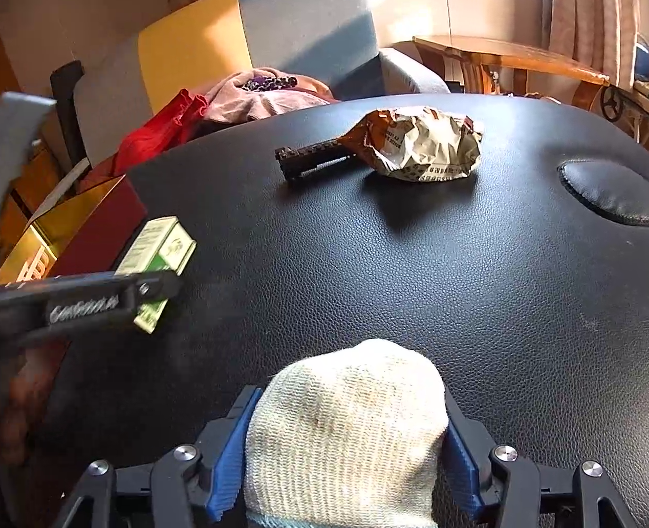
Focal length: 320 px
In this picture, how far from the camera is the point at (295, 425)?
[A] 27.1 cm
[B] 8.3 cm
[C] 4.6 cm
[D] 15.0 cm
B
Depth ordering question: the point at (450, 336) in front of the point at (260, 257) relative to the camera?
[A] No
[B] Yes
B
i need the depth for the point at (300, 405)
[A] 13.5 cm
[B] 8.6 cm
B
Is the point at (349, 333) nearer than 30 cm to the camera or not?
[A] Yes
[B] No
A
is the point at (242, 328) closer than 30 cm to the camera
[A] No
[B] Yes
B
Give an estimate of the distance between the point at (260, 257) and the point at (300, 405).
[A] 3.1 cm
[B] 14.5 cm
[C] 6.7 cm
B
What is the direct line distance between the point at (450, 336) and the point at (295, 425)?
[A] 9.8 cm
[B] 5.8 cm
A
